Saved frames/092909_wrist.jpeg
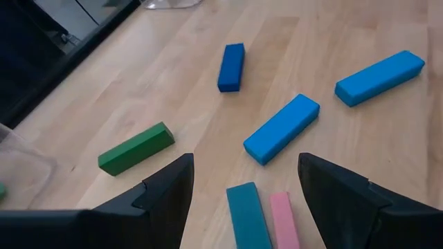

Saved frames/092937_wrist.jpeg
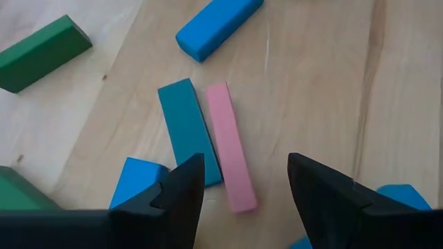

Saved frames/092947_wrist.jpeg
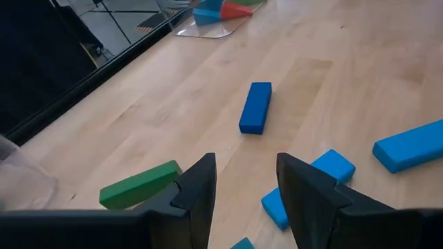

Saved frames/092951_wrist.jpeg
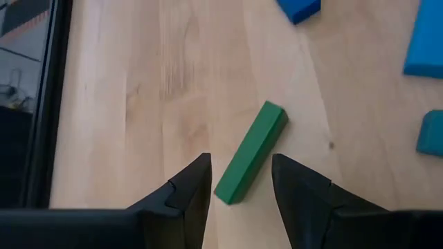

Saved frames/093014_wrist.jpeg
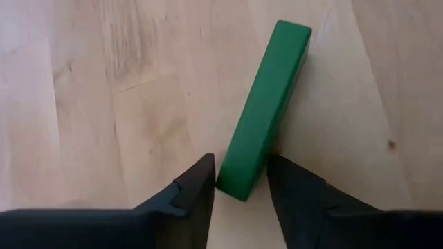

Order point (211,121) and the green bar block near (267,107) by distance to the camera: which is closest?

green bar block near (267,107)

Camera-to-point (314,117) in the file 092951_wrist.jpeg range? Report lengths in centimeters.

16

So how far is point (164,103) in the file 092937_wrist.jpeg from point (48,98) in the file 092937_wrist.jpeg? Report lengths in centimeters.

11

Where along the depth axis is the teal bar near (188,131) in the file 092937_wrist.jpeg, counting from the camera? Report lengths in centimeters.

14

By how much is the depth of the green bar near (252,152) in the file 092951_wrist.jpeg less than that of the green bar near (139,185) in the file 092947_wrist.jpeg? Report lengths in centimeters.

5

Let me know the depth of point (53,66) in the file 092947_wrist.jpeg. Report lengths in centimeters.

118

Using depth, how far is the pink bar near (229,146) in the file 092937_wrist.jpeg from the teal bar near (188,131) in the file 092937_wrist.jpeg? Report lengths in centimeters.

3

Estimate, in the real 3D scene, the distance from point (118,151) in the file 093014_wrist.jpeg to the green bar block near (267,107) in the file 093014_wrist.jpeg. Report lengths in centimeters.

9

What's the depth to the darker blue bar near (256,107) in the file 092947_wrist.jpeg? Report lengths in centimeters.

25

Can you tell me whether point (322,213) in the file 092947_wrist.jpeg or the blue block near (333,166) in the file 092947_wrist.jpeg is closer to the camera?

point (322,213) in the file 092947_wrist.jpeg

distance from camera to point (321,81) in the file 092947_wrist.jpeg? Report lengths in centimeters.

27

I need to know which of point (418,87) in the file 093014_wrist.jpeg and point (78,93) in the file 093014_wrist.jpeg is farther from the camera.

point (78,93) in the file 093014_wrist.jpeg

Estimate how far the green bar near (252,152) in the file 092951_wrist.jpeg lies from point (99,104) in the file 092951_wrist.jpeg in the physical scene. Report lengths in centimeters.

20

